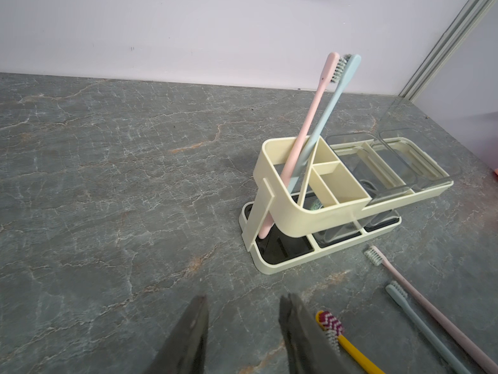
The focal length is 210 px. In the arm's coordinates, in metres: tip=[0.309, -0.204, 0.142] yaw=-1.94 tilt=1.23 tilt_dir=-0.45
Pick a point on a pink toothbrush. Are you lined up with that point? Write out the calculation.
Pink toothbrush: at (333, 57)
Where the gripper would land if lowered straight down: (210, 352)
Error right in the image ≈ 0.067 m
Error up in the image ≈ 0.168 m
Image right, in the arm's axes = (cos(yaw), sin(yaw)) = (cos(-1.94), sin(-1.94)) = (-0.361, -0.933)
Image up, in the arm's axes = (-sin(yaw), cos(yaw)) = (0.933, -0.361)
Move = error right * image right + error up * image up = 0.067 * (-0.361, -0.933) + 0.168 * (0.933, -0.361) = (0.133, -0.123) m
Target = tip + move = (0.309, -0.204) + (0.133, -0.123) = (0.442, -0.327) m
Length of the move = sqrt(0.133^2 + (-0.123)^2) = 0.181 m
Lined up (within 0.02 m)? 0.181 >= 0.02, so no
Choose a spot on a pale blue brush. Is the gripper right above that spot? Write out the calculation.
Pale blue brush: at (354, 60)
Where the gripper would land if lowered straight down: (210, 352)
Error right in the image ≈ 0.087 m
Error up in the image ≈ 0.172 m
Image right, in the arm's axes = (cos(yaw), sin(yaw)) = (cos(-1.94), sin(-1.94)) = (-0.361, -0.933)
Image up, in the arm's axes = (-sin(yaw), cos(yaw)) = (0.933, -0.361)
Move = error right * image right + error up * image up = 0.087 * (-0.361, -0.933) + 0.172 * (0.933, -0.361) = (0.129, -0.143) m
Target = tip + move = (0.309, -0.204) + (0.129, -0.143) = (0.438, -0.347) m
Length of the move = sqrt(0.129^2 + (-0.143)^2) = 0.193 m
Lined up (within 0.02 m)? 0.193 >= 0.02, so no
